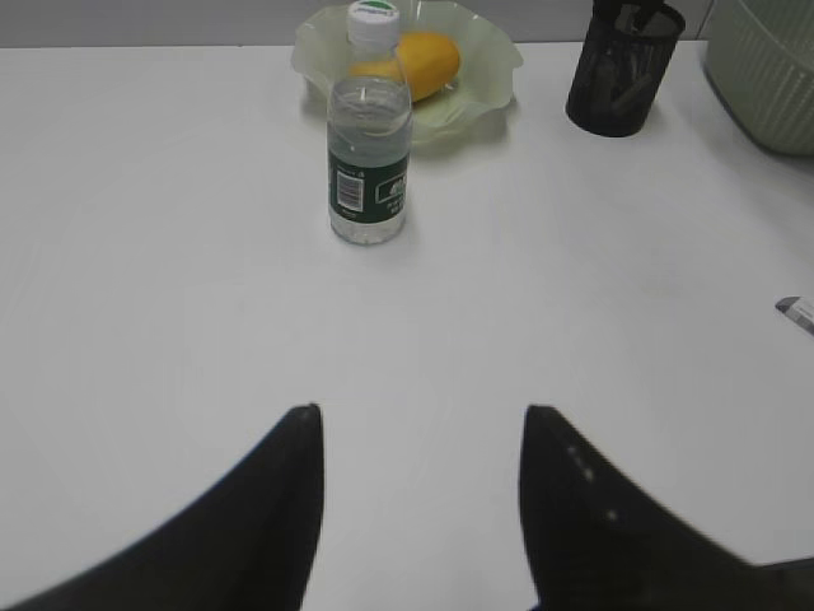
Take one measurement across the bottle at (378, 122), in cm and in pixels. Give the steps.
True size ≈ 5.3 cm
Opposite edges: (328, 122), (411, 122)
Size in the image = 411 − 328 = 83 px
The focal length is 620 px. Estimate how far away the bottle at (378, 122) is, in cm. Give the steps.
Depth = focal length × true size / size in the image = 620 × 5.3 / 83 = 39.6 cm
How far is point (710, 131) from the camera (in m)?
0.609
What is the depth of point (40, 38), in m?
0.627
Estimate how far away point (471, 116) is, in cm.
54.0
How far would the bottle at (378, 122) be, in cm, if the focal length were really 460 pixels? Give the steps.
Depth = focal length × true size / size in the image = 460 × 5.3 / 83 = 29.4 cm
